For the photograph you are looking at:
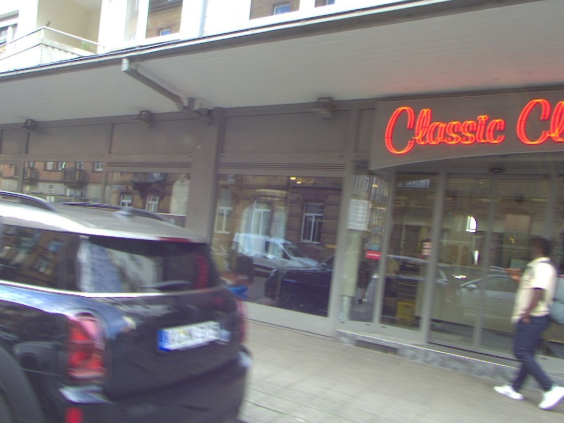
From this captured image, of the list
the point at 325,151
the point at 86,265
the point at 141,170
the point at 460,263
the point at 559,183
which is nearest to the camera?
the point at 86,265

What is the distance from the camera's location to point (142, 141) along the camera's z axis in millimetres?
9079

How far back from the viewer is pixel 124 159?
9238 millimetres

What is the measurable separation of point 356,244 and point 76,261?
210 inches

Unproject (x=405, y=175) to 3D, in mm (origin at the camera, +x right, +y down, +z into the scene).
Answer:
(1889, -529, 7669)

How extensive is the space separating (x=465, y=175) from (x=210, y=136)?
404 centimetres

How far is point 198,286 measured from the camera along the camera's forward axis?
9.73 ft

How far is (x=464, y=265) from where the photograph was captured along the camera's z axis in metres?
10.4

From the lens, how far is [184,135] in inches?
337

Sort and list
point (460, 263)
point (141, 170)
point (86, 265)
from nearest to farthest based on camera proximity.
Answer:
point (86, 265), point (141, 170), point (460, 263)

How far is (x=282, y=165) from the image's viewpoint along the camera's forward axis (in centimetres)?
754

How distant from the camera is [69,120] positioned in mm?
10230

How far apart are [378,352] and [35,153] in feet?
28.9

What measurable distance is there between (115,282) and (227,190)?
19.4 feet

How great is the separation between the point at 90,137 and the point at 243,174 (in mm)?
4062

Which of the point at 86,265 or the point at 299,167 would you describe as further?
the point at 299,167

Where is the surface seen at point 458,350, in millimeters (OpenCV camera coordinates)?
(2319, 1782, 6433)

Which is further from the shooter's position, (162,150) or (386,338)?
(162,150)

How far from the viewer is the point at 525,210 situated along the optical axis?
10.5m

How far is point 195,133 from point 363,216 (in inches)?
129

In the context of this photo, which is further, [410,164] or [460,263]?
[460,263]

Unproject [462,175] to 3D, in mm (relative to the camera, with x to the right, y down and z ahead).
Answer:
(2458, -461, 6889)

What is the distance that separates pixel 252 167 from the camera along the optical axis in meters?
7.80
